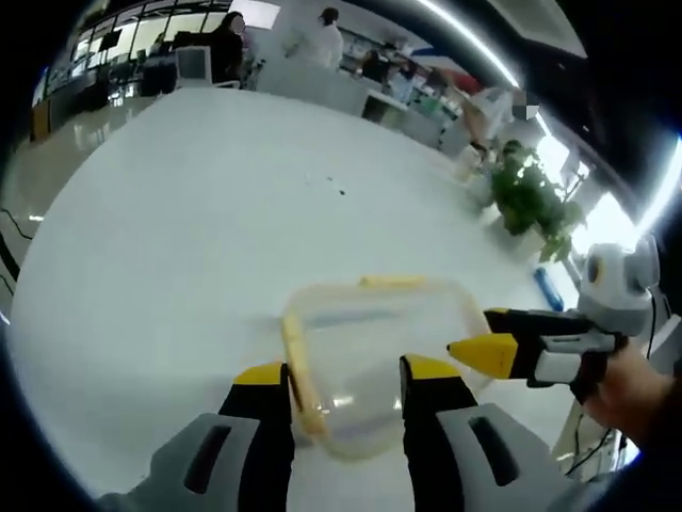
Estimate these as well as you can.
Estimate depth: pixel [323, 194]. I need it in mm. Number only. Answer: 337
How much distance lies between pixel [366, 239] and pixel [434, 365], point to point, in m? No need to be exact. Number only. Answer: 0.23
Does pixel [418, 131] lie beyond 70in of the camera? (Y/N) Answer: Y
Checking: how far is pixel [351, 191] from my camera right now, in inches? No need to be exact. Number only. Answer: 15
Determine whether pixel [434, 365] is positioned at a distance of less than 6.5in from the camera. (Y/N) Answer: Y
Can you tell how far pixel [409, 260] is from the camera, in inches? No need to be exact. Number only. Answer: 13
